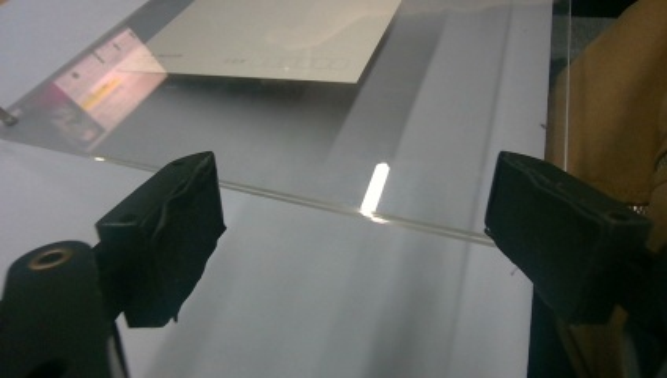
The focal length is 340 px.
Input: The card at [276, 37] — depth?
[A] 87 centimeters
[B] 27 centimeters
[C] 48 centimeters
Output: B
Input: camera to point [532, 142] distance pls
[A] 4 centimeters
[B] 9 centimeters
[C] 41 centimeters
[D] 19 centimeters
Output: D
Input: Tell me the distance from the viewpoint to point [529, 262].
[A] 5 centimeters
[B] 3 centimeters
[C] 14 centimeters
[D] 8 centimeters
Output: D
Input: Of point [106, 129] and point [272, 30], which one is farther from the camera?
[A] point [106, 129]
[B] point [272, 30]
Output: B
Input: How do point [210, 41] and point [537, 279] compare, which is closer to the camera?
[A] point [537, 279]
[B] point [210, 41]
Output: A
Input: What distance separates point [87, 38] from the camera?
[A] 29 centimeters
[B] 64 centimeters
[C] 13 centimeters
Output: A
